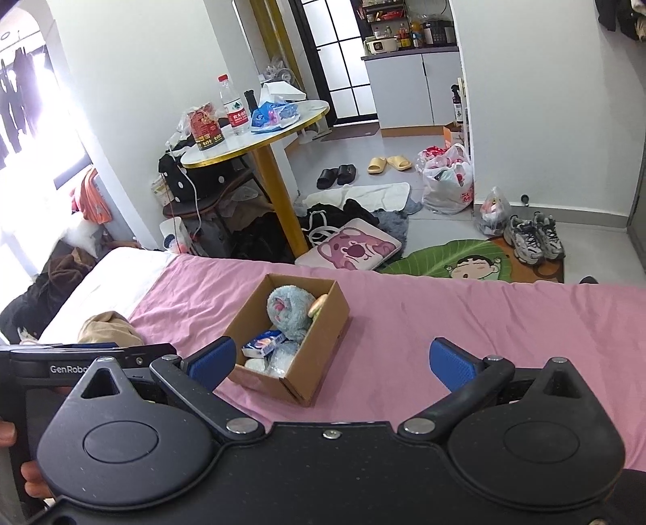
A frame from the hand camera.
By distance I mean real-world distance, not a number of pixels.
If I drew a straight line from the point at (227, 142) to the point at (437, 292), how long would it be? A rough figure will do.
The distance is about 782 mm.
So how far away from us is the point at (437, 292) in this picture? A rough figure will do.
Its depth is about 535 mm.
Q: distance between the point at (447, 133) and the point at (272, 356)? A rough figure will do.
That's roughly 1719 mm.
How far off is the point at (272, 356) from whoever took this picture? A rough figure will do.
It's roughly 491 mm from the lens.
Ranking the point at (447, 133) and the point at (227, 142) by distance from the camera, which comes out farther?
The point at (447, 133) lies farther out.
